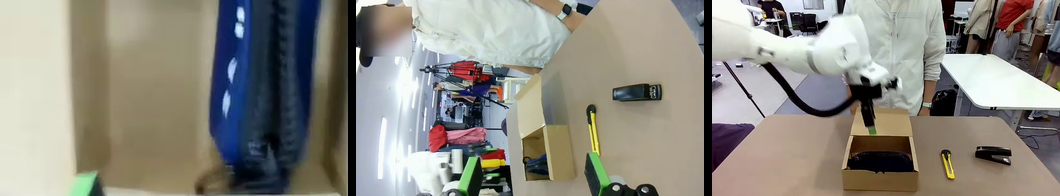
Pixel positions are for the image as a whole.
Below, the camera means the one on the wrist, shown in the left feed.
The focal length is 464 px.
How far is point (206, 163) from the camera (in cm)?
36.3
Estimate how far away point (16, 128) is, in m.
0.277
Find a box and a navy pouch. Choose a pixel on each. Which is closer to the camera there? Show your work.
Box: at (150, 13), depth: about 35.3 cm
Navy pouch: at (270, 25), depth: about 26.3 cm
Comparison: 26.3 < 35.3
Closer to the camera: navy pouch
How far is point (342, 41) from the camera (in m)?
0.333
